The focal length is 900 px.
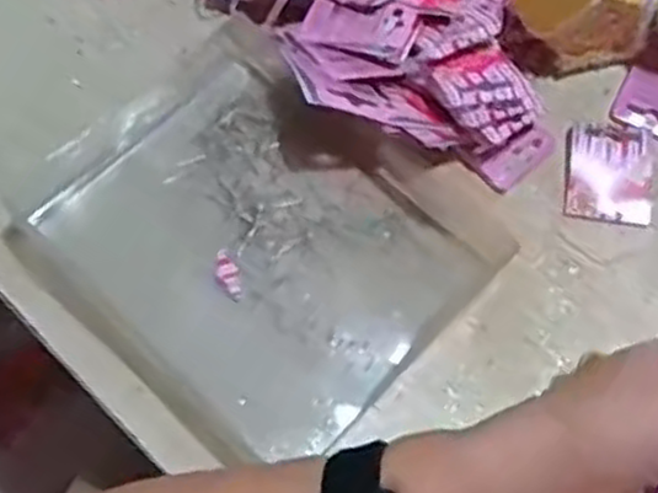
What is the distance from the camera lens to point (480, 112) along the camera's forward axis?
1.577 ft

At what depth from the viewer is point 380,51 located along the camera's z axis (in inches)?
19.07

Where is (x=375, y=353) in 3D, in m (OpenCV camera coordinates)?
(0.025, 0.056, 0.474)

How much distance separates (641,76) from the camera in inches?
20.94

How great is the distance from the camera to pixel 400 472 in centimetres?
31.5

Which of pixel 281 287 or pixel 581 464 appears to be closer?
pixel 581 464

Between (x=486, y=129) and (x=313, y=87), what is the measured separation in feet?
0.33

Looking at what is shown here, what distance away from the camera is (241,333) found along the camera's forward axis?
18.76 inches

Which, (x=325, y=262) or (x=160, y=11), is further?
(x=160, y=11)

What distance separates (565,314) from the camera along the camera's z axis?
0.48 m

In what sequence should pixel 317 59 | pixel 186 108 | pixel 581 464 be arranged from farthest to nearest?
1. pixel 186 108
2. pixel 317 59
3. pixel 581 464

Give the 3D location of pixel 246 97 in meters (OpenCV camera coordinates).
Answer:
(-0.049, -0.088, 0.532)

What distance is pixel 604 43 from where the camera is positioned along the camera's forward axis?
521mm

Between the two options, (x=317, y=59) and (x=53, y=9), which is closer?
(x=317, y=59)

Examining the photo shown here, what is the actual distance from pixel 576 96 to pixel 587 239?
0.300 ft

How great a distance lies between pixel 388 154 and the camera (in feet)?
1.69

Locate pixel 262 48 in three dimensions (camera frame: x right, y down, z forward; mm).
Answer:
(-40, -119, 542)

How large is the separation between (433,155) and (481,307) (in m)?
0.09

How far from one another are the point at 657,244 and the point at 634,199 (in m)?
0.03

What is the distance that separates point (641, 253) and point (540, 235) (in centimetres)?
5.5

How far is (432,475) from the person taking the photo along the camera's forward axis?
1.022ft

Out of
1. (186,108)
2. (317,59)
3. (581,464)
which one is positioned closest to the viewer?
(581,464)

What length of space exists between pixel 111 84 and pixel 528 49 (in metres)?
0.25
